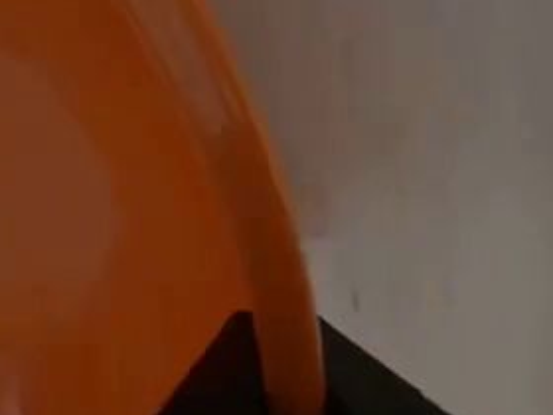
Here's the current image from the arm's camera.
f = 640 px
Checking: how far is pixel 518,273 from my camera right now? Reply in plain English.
Pixel 518,273 sits 6.6 in from the camera.
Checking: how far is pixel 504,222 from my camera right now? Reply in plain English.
Pixel 504,222 sits 6.4 in from the camera.
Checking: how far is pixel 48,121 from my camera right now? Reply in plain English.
Pixel 48,121 sits 5.1 in from the camera.
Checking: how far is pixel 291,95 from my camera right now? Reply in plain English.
Pixel 291,95 sits 6.2 in from the camera.
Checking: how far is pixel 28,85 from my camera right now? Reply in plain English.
Pixel 28,85 sits 5.0 in from the camera.
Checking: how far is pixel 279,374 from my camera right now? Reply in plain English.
Pixel 279,374 sits 3.3 in from the camera.
